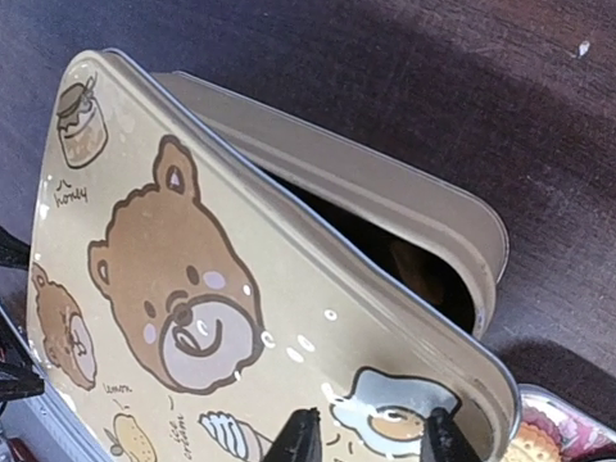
- Is a left pan the correct fix for the lid seen at [200, 309] being off-centre?
- Yes
- Which edge of the photo, right or left, is the lid seen at [200, 309] farther from?
- Right
